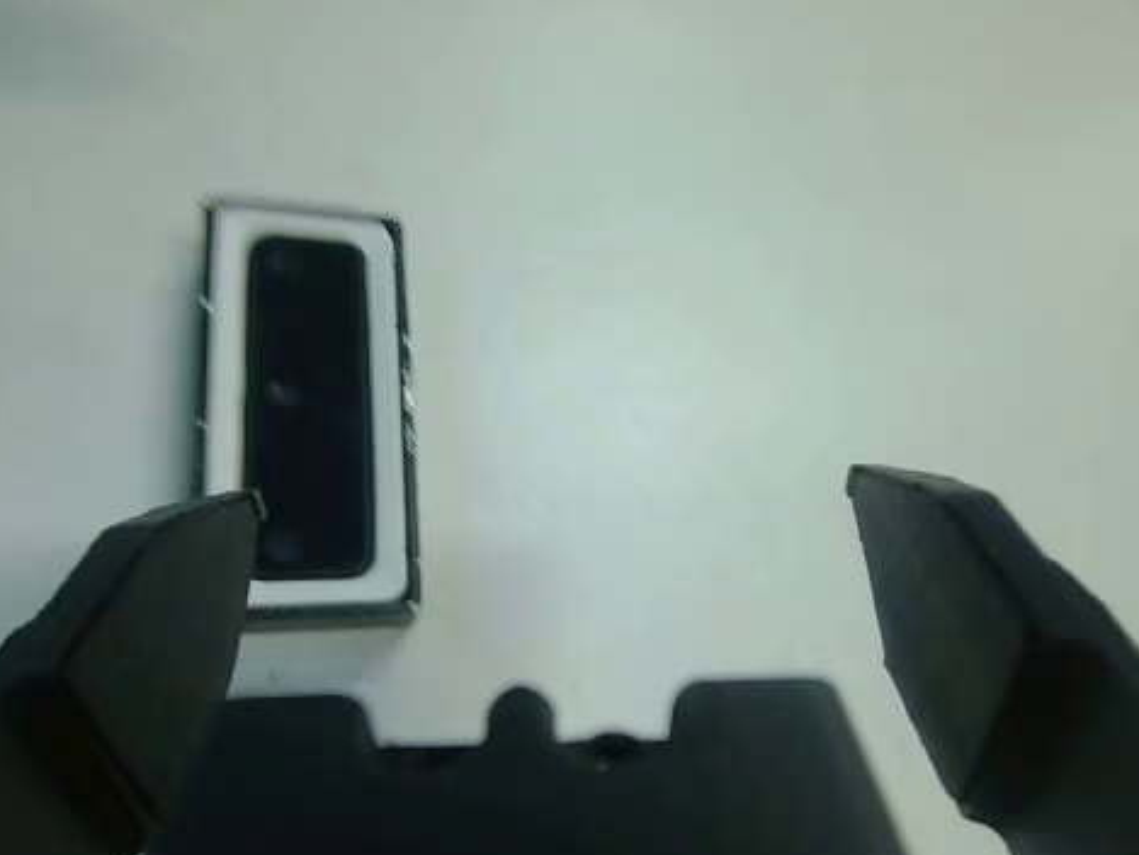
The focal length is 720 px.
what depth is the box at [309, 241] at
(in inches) 7.6 in
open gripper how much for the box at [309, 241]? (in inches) 2.0 in
